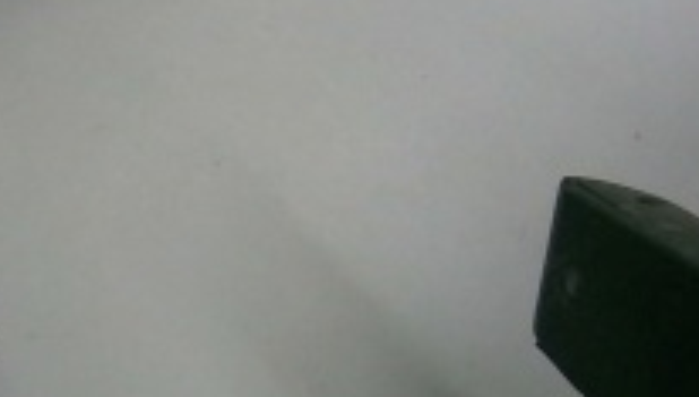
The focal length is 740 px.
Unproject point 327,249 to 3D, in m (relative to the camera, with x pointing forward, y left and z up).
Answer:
(0.166, 0.005, -0.011)

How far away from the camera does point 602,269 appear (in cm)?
9.5

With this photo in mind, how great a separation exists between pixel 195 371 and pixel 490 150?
0.269 feet

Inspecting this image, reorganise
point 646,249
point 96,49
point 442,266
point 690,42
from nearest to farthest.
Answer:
point 646,249
point 442,266
point 690,42
point 96,49

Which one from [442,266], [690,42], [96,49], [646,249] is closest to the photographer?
[646,249]

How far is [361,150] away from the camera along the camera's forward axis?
180mm

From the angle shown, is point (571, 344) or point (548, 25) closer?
point (571, 344)

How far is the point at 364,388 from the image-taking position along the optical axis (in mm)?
148

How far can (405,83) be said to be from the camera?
0.189m

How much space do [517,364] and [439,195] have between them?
0.136 feet

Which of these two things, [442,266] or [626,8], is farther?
[626,8]

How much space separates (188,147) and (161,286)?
0.131ft

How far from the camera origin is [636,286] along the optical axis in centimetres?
9.0

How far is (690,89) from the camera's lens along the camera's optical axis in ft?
0.585

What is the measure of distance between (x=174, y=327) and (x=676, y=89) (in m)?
0.122

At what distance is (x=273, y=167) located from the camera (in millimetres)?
180

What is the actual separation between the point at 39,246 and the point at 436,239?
0.315 feet

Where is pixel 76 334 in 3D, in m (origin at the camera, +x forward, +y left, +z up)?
(0.160, 0.062, -0.031)

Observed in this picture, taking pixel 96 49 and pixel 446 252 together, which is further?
pixel 96 49

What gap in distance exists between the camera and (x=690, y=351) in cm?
8.2

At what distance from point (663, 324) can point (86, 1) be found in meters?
0.195

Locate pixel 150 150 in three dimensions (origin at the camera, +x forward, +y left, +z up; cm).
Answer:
(18.8, 5.2, 1.2)

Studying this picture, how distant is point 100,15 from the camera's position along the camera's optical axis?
8.61 inches
